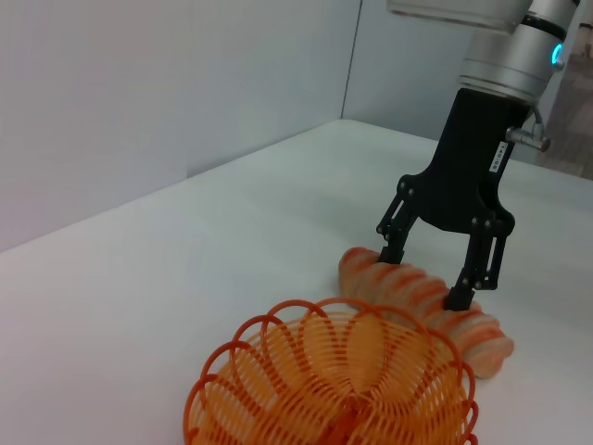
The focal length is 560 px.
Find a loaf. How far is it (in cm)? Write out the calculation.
Pixel: (416, 299)
Opposite edges: (342, 258), (508, 357)
Span in the image = sqrt((508 - 342)^2 + (357 - 258)^2) = 193 px
Real span ≈ 13.0 cm
Distance from the camera = focal length * real span / span in the image = 560 * 13.0 / 193 = 37.7 cm
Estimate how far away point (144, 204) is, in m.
0.541
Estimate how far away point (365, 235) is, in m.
0.530
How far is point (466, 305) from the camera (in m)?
0.362
